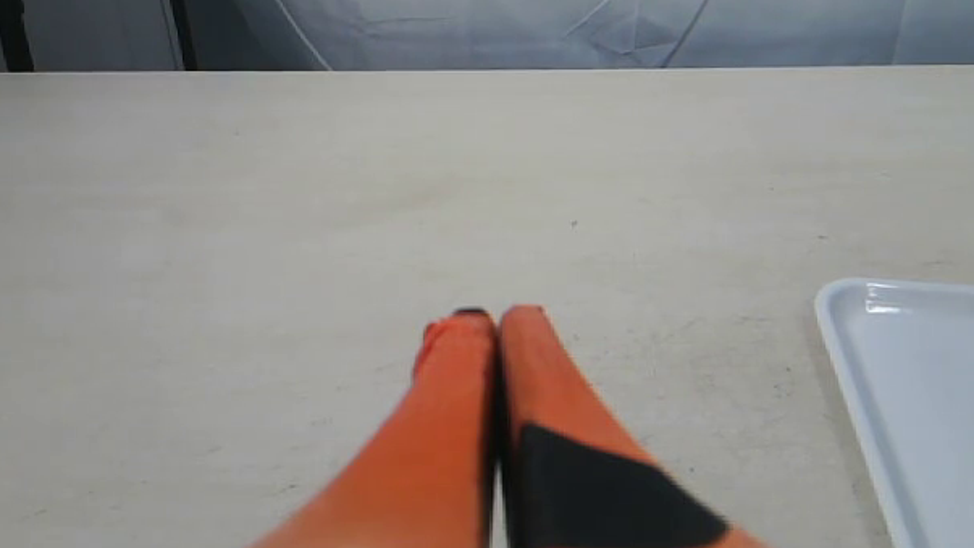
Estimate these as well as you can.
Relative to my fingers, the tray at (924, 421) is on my right.
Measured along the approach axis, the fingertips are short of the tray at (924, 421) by 7.9 inches.
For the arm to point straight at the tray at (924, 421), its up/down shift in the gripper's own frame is 6.7 inches down.
